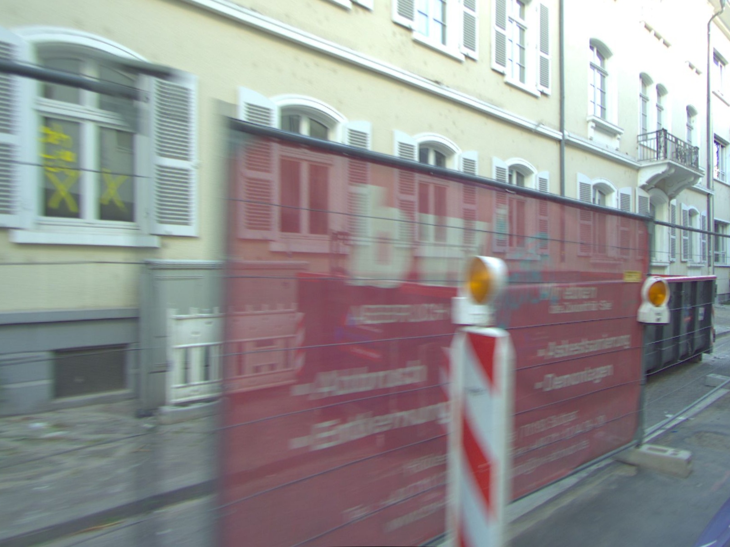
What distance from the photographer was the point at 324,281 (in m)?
1.79

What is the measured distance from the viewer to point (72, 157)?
5.34m

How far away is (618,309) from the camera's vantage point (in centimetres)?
332

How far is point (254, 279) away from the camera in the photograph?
151cm

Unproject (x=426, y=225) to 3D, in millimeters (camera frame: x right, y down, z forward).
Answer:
(276, -209, 2019)

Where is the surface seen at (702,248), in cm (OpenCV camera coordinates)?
(1408, -99, 1832)

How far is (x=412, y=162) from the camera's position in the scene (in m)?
1.84

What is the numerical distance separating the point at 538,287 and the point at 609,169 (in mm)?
12337

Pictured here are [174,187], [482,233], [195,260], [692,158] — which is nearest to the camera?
[195,260]

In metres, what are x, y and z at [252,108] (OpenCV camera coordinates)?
(-0.38, -0.54, 1.55)

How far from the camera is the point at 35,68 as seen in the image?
1.23 meters

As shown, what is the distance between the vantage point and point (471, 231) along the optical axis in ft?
7.08

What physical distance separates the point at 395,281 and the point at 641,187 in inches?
605

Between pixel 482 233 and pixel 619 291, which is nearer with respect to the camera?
pixel 482 233

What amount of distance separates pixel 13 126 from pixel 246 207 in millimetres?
4695

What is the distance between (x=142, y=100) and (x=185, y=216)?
34 cm

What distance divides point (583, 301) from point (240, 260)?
2.43m

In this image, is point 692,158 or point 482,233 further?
point 692,158

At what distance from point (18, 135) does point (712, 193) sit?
77.3ft

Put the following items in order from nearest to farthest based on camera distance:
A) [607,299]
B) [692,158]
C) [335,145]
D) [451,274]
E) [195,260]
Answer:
[195,260]
[335,145]
[451,274]
[607,299]
[692,158]

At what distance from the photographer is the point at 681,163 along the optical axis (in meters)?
14.4

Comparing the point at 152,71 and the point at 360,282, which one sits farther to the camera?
the point at 360,282

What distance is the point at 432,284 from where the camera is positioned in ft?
6.79
